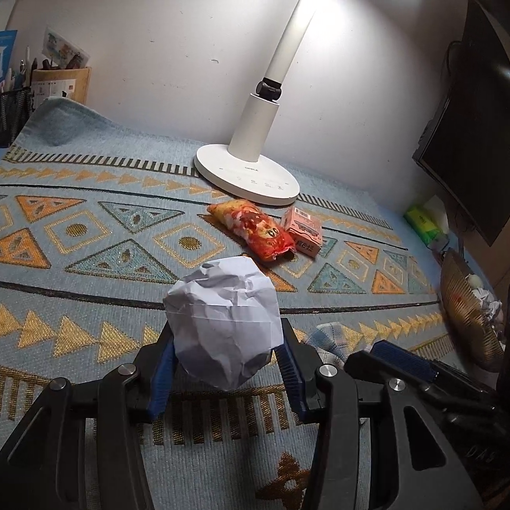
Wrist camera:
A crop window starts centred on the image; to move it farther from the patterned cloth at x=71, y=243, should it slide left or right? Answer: Right
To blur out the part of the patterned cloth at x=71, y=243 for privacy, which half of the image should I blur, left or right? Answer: Left
